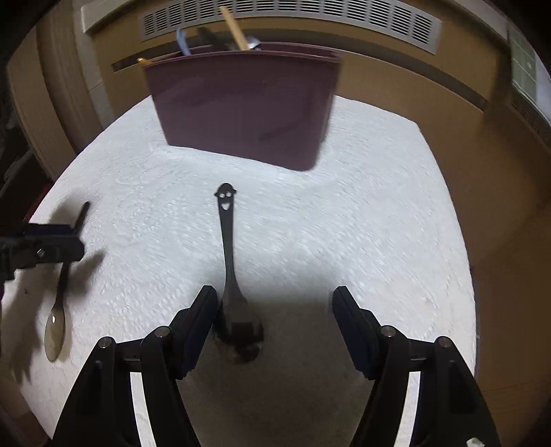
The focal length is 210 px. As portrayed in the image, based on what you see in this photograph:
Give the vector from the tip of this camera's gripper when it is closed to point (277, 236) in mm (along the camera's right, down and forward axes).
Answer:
(1, -34, 18)

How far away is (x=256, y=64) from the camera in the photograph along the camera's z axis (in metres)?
0.110

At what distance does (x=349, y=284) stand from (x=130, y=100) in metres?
0.652

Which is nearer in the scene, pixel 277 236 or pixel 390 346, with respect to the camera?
pixel 390 346

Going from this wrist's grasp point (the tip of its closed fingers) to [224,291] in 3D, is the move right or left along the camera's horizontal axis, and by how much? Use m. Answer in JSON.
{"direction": "left", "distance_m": 0.032}

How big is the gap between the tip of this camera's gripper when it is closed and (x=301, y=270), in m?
0.021

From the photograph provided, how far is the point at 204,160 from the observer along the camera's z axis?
0.637 feet

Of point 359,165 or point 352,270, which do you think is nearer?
point 352,270

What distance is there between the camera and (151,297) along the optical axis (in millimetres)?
119

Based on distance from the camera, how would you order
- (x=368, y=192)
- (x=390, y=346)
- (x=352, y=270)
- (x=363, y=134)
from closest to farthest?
(x=390, y=346)
(x=352, y=270)
(x=368, y=192)
(x=363, y=134)

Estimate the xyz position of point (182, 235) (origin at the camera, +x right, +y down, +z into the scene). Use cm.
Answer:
(-6.7, 0.2, 14.6)

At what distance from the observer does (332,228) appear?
0.152m

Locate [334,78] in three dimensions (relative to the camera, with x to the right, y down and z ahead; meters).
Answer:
(0.041, -0.105, 0.113)

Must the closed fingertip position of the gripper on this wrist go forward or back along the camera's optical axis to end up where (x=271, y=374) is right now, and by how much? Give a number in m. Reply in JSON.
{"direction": "back", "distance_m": 0.031}

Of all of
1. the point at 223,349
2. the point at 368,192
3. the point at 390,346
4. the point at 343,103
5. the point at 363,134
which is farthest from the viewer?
the point at 343,103

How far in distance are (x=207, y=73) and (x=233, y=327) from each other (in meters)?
0.179

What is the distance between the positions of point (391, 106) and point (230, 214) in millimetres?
354

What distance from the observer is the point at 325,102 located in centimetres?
12.8

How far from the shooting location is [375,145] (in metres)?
0.219

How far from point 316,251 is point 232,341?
79 mm

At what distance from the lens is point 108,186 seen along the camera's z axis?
17.9cm

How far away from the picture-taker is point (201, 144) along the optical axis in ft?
0.631

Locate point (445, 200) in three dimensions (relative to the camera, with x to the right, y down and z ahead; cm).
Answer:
(18.7, -3.5, 17.5)

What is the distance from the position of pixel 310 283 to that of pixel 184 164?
163 mm

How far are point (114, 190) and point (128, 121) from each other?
8.03 inches

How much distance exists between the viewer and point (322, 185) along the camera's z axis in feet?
0.577

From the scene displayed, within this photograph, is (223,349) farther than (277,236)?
No
